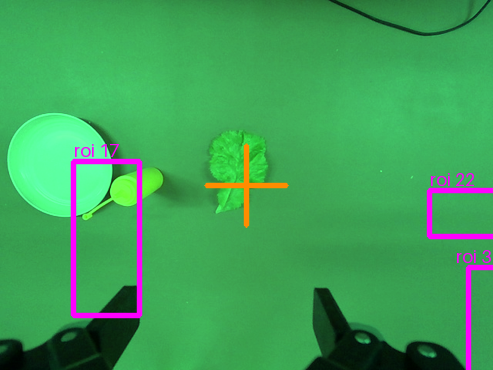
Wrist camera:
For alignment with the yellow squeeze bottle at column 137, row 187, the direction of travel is left.
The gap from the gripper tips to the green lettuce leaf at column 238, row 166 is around 41.6 cm.
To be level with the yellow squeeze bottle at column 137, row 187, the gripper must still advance 30.0 cm.
